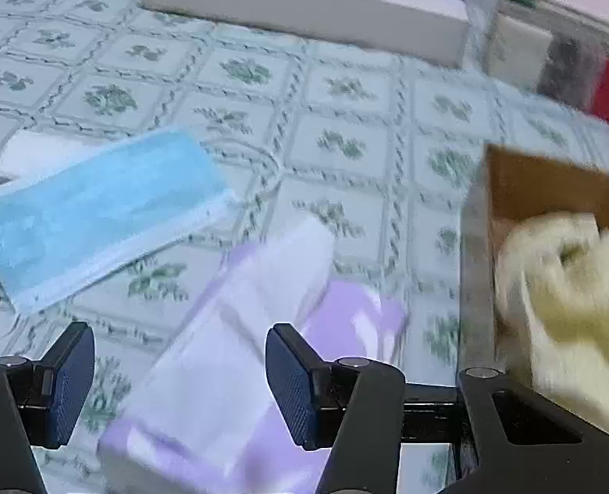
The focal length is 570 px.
Query: Checking: how far is the white folded tissue near [33, 152] from my camera right now in centimetres? Use a full sentence.
Result: The z-distance from the camera to the white folded tissue near [33, 152] is 39 centimetres.
Query: Estimate the distance from the camera to the tissue pack near [244, 359]. Report lengths in centimetres. Use a full sentence.
Result: Relative to the camera, the tissue pack near [244, 359] sits at a depth of 24 centimetres.
Query: For the spot at pixel [54, 108] and the face mask near [102, 215], whose distance to the camera is larger? Use a full sentence.
Result: Ranking the spot at pixel [54, 108] and the face mask near [102, 215] by depth, the farther comes out as the spot at pixel [54, 108].
Query: Report the depth value at the cardboard box near [603, 203]. Report lengths in centimetres. Use a full sentence.
Result: The cardboard box near [603, 203] sits 40 centimetres from the camera.
Query: Distance of the spot at pixel [219, 368] from the lens in centimetres? Use a full sentence.
Result: The distance between the camera and the spot at pixel [219, 368] comes out to 24 centimetres.
Query: Which is further into the scene, the spot at pixel [40, 154] or the spot at pixel [521, 5]? Use a full sentence.
Result: Between the spot at pixel [40, 154] and the spot at pixel [521, 5], the one lying at greater depth is the spot at pixel [521, 5].
Query: The spot at pixel [37, 181] or the spot at pixel [325, 69]: which one is farther away from the camera? Use a full sentence.
Result: Looking at the spot at pixel [37, 181] and the spot at pixel [325, 69], the one further back is the spot at pixel [325, 69].
Query: So how far away from us is the spot at pixel [367, 122] in this picture in centimetres? Use a full sentence.
Result: The depth of the spot at pixel [367, 122] is 49 centimetres.
